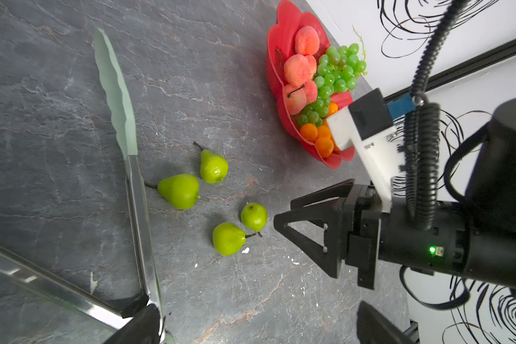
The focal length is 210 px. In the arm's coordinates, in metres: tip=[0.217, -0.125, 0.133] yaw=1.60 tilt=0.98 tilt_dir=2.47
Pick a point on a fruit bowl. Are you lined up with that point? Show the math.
Fruit bowl: pixel (291, 20)
Going straight down, the gripper lands at: (157, 277)
Gap right in the image ~ 0.156 m
Gap up in the image ~ 0.351 m
Image right, in the arm's axes = (cos(yaw), sin(yaw)) = (cos(1.60), sin(1.60)) = (-0.029, 1.000)
Image up, in the arm's axes = (-sin(yaw), cos(yaw)) = (-1.000, -0.029)
Move = gap right * image right + gap up * image up = 0.156 * (-0.029, 1.000) + 0.351 * (-1.000, -0.029) = (-0.356, 0.146) m
New position = tip + move = (0.217, -0.125) + (-0.356, 0.146) = (-0.139, 0.021) m
Distance to move = sqrt((-0.356)**2 + 0.146**2) = 0.385 m
Lined up (within 0.02 m)? 0.385 >= 0.02, so no
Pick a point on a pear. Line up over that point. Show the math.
Pear: pixel (214, 164)
Going straight down, the gripper lands at: (157, 277)
Gap right in the image ~ 0.036 m
Gap up in the image ~ 0.099 m
Image right, in the arm's axes = (cos(yaw), sin(yaw)) = (cos(1.60), sin(1.60)) = (-0.029, 1.000)
Image up, in the arm's axes = (-sin(yaw), cos(yaw)) = (-1.000, -0.029)
Move = gap right * image right + gap up * image up = 0.036 * (-0.029, 1.000) + 0.099 * (-1.000, -0.029) = (-0.100, 0.033) m
New position = tip + move = (0.217, -0.125) + (-0.100, 0.033) = (0.117, -0.092) m
Distance to move = sqrt((-0.100)**2 + 0.033**2) = 0.105 m
Lined up before moving (within 0.02 m)? 0.105 >= 0.02, so no
